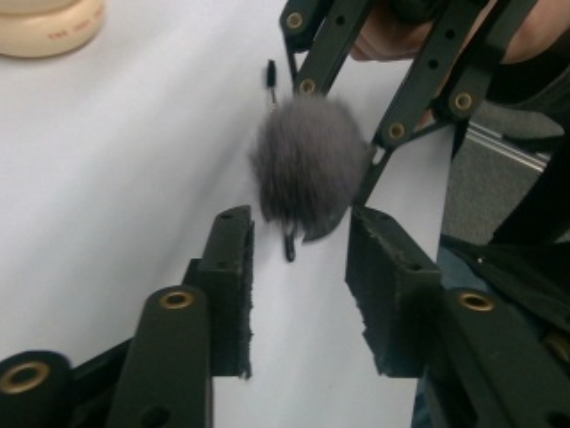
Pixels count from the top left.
> Which one is closer up, point (x=180, y=239) or point (x=412, y=52)?
Point (x=412, y=52)
> Camera-wise, point (x=351, y=302) or point (x=111, y=38), which is closer?
Point (x=351, y=302)
> Report the depth value at point (x=125, y=220).
About 0.213 m
> Please tell me the depth of point (x=177, y=125) as seen from the camera.
About 0.256 m
> What's the depth of point (x=303, y=279) in this frame?
About 0.221 m
